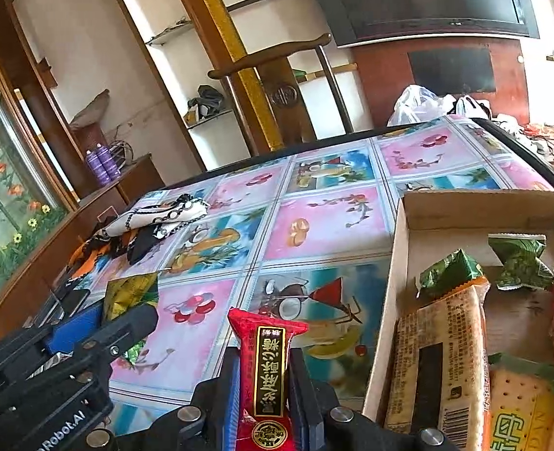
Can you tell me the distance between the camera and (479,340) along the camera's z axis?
114 millimetres

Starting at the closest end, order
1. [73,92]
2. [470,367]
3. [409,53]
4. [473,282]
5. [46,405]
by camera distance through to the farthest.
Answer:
[46,405] → [470,367] → [473,282] → [409,53] → [73,92]

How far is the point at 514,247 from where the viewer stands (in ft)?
0.54

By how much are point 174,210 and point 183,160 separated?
54.89 inches

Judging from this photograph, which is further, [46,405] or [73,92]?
[73,92]

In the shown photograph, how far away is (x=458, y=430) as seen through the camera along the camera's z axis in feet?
0.29

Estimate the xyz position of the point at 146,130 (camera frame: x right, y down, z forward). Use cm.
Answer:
(-76.9, -60.2, 163.2)

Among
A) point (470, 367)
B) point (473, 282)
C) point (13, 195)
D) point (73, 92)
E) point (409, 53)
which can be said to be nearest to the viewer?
point (470, 367)

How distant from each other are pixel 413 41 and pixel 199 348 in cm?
163.4

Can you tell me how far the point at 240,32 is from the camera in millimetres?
1286

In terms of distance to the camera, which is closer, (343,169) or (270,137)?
(343,169)

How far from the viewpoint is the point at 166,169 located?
5.780ft

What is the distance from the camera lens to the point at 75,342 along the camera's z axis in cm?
14.0

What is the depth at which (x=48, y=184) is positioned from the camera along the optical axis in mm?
1142

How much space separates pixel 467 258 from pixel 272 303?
0.530 feet

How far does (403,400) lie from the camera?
0.404 ft

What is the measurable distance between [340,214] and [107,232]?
0.39 meters

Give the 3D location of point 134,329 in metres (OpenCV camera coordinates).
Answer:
(-0.075, 0.053, 0.138)

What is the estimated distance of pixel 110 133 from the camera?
5.349ft

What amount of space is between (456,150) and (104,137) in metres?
1.84

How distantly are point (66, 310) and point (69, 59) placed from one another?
1.87 meters

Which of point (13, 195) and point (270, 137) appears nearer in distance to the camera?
point (13, 195)

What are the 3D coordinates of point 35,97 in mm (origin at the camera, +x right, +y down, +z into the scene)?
(-1275, -783, 1135)
